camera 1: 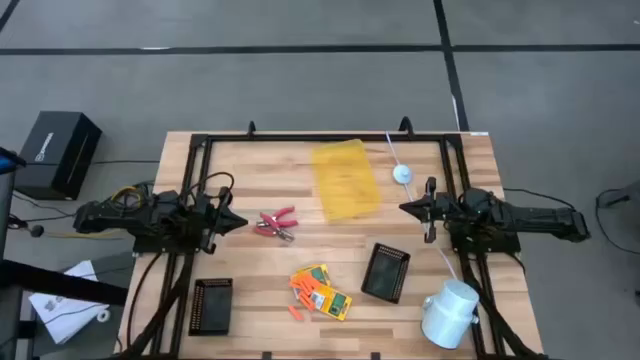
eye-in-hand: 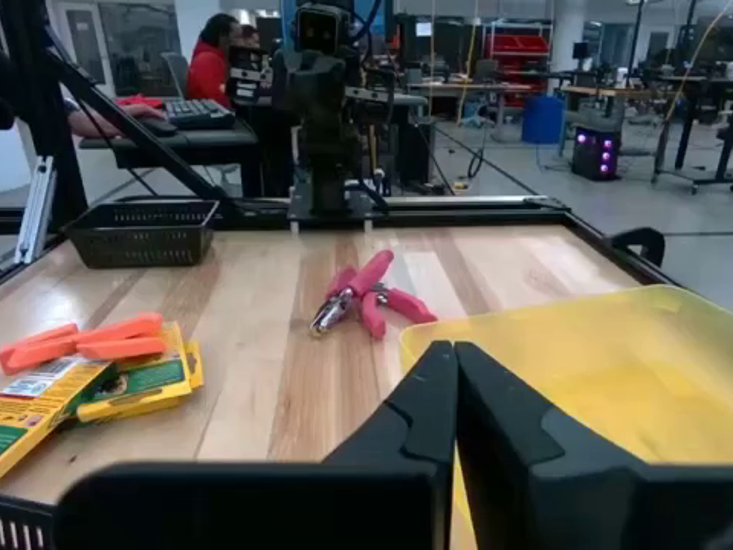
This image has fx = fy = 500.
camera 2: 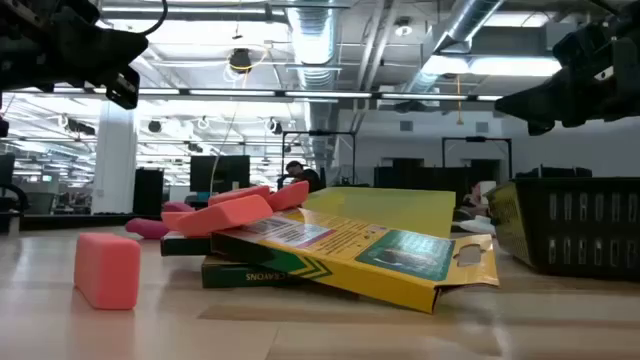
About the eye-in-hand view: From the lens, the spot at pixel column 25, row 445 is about 12.4 inches away.
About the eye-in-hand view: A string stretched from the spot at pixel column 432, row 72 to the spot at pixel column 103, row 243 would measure 219.6 inches.
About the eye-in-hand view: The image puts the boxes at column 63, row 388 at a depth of 13.8 inches.
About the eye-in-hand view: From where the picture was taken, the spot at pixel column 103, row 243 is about 23.1 inches away.
